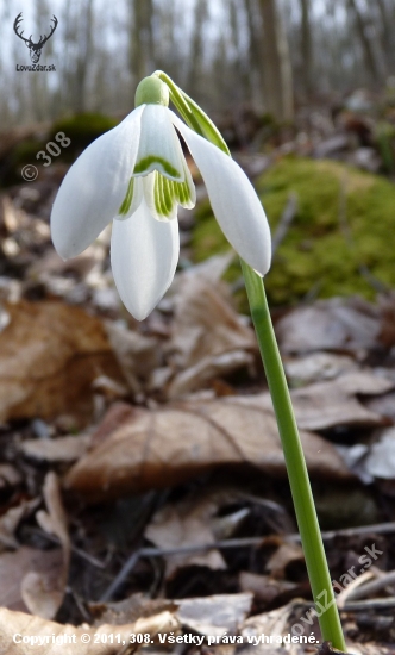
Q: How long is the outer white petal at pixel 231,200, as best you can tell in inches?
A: 0.9 inches
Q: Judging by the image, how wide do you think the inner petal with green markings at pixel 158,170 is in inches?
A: 0.3 inches
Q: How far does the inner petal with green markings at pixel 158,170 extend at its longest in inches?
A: 0.6 inches
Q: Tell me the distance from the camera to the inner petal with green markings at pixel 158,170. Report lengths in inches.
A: 5.2 inches
